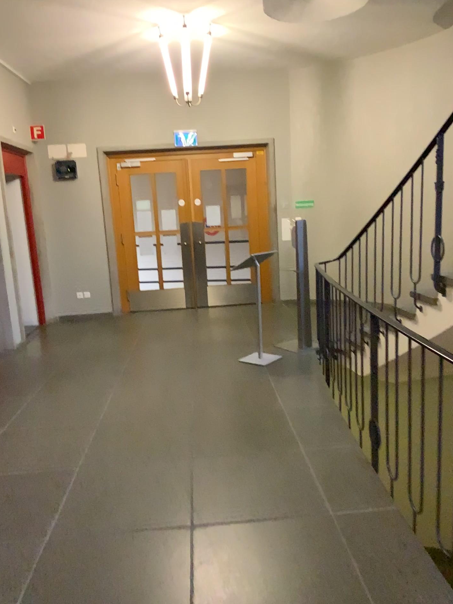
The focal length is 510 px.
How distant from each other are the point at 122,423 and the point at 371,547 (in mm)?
2043

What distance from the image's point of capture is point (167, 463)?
10.2ft

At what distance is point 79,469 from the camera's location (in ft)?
10.2

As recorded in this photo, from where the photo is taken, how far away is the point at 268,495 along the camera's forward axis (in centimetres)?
271

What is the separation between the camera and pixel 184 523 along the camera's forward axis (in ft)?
8.20

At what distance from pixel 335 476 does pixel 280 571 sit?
32.5 inches

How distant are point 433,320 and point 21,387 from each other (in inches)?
139

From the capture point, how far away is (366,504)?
256 cm

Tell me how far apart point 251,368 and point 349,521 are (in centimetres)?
247

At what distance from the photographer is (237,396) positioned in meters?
4.12

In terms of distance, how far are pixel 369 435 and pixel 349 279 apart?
6.96ft

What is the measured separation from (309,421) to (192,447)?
34.2 inches

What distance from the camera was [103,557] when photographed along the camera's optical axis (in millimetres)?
2282

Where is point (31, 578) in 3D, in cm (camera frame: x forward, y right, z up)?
(217, -83, -117)

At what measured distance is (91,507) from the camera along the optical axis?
269cm

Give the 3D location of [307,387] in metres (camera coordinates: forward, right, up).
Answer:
(4.28, 0.68, -0.72)

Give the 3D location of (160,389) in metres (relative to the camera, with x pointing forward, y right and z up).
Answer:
(4.37, -0.56, -0.75)

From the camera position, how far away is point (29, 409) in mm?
4112
